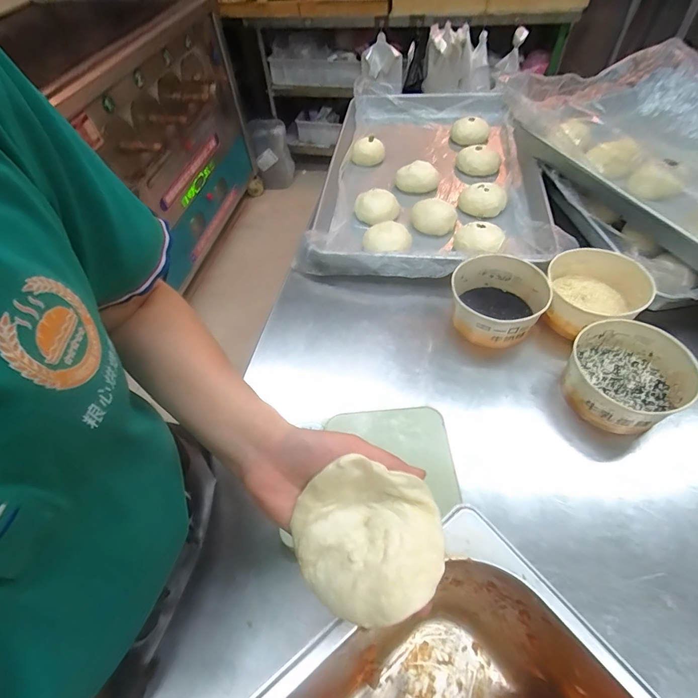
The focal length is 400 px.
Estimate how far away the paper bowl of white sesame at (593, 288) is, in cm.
55.7
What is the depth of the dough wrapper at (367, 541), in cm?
26.3
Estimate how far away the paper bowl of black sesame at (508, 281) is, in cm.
56.7
